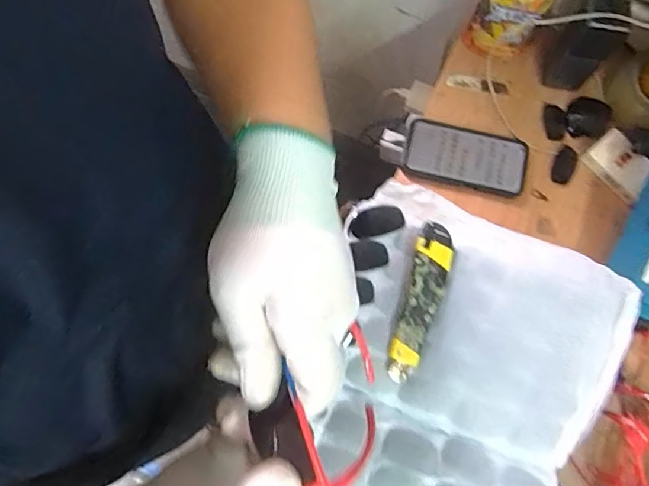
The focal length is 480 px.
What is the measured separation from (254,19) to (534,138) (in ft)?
1.641

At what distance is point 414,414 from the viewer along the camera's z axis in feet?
1.573

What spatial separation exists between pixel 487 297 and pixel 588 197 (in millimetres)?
258

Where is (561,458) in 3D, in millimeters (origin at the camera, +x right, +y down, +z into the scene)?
(227, 206, 446)

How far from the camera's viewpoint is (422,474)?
448 mm

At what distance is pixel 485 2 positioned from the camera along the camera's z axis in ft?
1.899

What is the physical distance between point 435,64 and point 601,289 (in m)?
0.613

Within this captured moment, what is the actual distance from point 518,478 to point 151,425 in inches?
13.85

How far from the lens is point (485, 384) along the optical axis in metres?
0.464

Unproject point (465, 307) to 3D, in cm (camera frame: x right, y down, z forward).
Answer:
(14.7, 6.7, 48.7)

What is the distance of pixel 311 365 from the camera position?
22.7 centimetres

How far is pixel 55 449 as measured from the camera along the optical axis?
283 mm

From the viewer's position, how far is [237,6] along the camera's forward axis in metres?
0.270

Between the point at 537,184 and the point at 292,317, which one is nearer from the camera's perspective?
the point at 292,317

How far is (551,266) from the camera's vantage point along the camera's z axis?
18.36 inches

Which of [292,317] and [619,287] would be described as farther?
[619,287]

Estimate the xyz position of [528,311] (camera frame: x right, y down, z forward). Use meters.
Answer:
(0.205, 0.069, 0.470)

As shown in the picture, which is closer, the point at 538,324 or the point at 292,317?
the point at 292,317

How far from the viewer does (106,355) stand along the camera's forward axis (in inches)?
10.66

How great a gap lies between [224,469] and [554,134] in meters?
0.612

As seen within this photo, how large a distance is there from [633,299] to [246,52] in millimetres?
407

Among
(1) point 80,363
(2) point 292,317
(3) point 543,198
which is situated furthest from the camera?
(3) point 543,198

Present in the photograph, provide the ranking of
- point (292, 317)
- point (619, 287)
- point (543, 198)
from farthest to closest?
point (543, 198) > point (619, 287) > point (292, 317)
